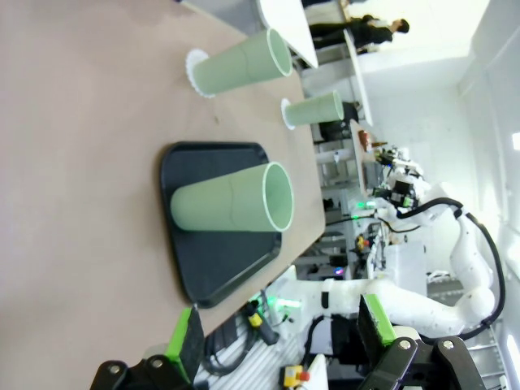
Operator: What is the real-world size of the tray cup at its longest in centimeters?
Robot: 17.2
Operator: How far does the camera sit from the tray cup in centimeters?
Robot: 35.1
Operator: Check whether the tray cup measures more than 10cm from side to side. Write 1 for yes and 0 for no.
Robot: 0
